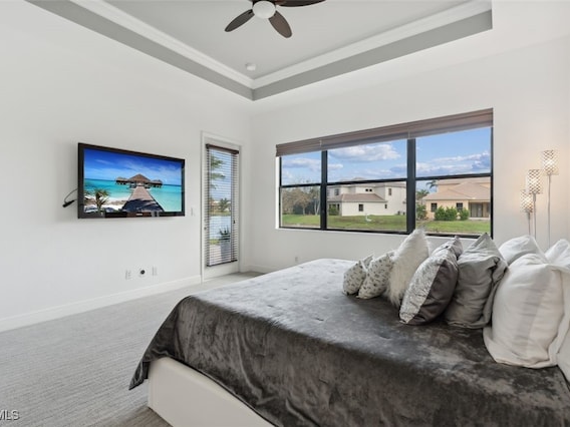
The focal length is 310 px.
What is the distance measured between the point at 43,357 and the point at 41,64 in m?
2.78

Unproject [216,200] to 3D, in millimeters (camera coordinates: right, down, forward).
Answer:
(-1141, -208, 5037)

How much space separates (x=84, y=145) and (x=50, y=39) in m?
1.06

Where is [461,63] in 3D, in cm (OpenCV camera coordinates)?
(203, -174, 368)

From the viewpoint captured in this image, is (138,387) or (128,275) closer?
(138,387)

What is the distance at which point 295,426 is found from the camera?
3.95 ft

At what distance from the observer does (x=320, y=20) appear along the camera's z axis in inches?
129

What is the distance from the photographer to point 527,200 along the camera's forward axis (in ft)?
10.7

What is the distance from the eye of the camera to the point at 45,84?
9.99 ft

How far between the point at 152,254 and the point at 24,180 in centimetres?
162

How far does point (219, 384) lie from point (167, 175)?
3236mm

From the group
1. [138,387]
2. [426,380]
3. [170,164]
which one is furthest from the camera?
[170,164]

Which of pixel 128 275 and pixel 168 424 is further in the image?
pixel 128 275

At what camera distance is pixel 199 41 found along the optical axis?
3625mm

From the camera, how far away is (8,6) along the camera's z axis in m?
2.49

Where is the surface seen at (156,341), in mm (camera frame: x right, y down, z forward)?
(-753, 744, 1764)

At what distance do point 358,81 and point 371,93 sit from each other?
0.98 ft

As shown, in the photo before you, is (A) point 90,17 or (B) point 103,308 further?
(B) point 103,308

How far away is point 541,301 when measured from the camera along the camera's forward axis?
111cm

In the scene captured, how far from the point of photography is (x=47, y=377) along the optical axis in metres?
2.01

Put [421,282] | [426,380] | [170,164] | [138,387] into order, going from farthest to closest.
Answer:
[170,164] > [138,387] > [421,282] > [426,380]

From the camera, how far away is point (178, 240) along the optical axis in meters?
4.38

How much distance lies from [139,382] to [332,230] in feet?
11.5
